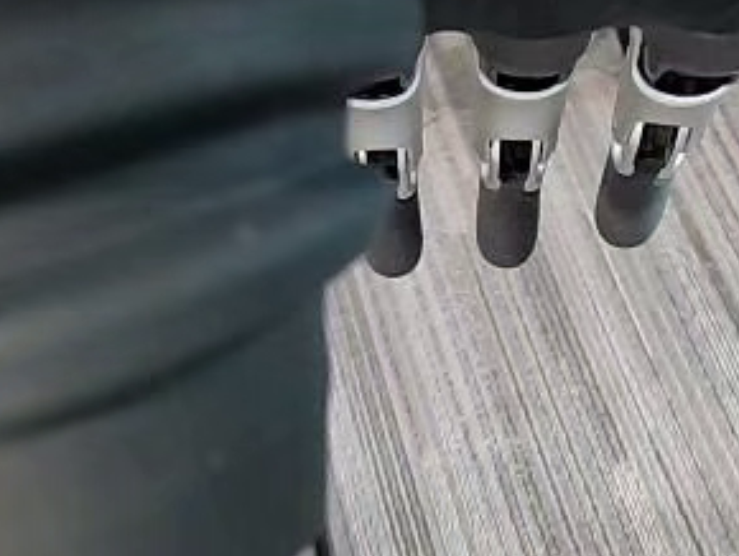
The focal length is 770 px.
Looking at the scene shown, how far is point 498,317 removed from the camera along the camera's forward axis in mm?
659

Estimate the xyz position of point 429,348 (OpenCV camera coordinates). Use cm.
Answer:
(5.5, 6.4, 68.9)

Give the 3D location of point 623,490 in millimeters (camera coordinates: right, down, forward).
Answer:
(192, 162, 561)

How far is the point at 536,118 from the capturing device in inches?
5.29

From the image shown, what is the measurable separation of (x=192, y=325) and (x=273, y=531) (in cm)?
1.8

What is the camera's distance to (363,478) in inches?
27.27

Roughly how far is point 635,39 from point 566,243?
21.51 inches

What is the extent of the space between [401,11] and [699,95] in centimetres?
7.6

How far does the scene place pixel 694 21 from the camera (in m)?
0.082

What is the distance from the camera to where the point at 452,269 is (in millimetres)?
698

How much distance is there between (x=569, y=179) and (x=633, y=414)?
8.25 inches

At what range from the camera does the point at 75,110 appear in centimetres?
4.8

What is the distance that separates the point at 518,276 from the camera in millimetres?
658

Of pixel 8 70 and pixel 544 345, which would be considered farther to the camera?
pixel 544 345

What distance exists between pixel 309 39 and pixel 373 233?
19 millimetres

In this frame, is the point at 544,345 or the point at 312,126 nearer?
the point at 312,126

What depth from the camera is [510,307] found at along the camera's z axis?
65.5cm

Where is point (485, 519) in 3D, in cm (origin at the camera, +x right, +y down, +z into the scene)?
(9.6, 19.8, 61.8)

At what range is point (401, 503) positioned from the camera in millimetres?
666

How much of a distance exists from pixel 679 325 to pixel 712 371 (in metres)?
0.043
